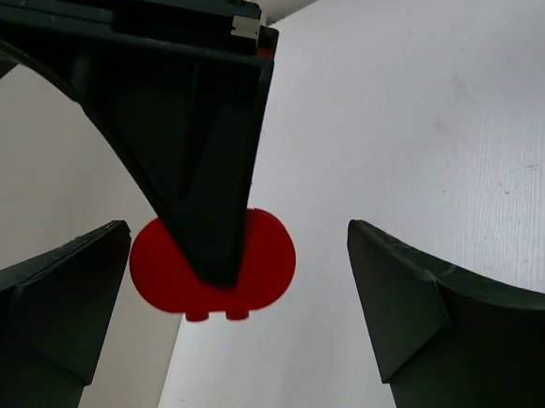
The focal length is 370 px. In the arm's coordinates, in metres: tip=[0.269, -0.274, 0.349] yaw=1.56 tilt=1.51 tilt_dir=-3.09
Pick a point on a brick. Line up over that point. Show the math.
Brick: pixel (271, 258)
Where the gripper would land: (235, 228)
Gap right in the image ~ 0.011 m
Gap up in the image ~ -0.014 m
Image right, in the arm's axes = (cos(yaw), sin(yaw)) = (cos(1.56), sin(1.56)) = (0.011, 1.000)
Image up, in the arm's axes = (-sin(yaw), cos(yaw)) = (-1.000, 0.011)
Move = gap right * image right + gap up * image up = 0.011 * (0.011, 1.000) + (-0.014) * (-1.000, 0.011) = (0.014, 0.011) m
Target = tip + move = (0.269, -0.274) + (0.014, 0.011) = (0.283, -0.263) m
Length of the move = sqrt(0.014**2 + 0.011**2) = 0.018 m
Lined up before the move (within 0.02 m)? 0.018 < 0.02, so yes
